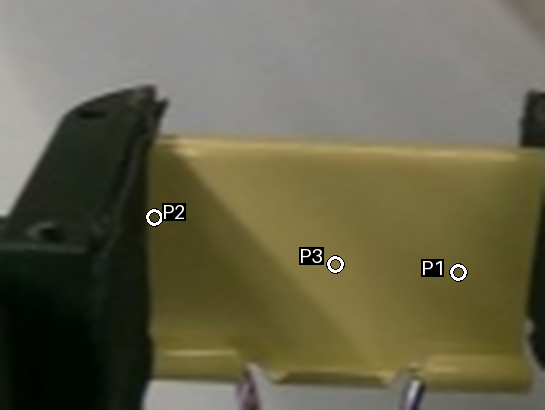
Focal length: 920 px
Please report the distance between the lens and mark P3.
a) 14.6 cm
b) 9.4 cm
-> b) 9.4 cm
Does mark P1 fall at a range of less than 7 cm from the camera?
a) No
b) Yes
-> a) No
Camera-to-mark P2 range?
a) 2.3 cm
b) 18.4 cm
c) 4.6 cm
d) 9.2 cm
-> d) 9.2 cm
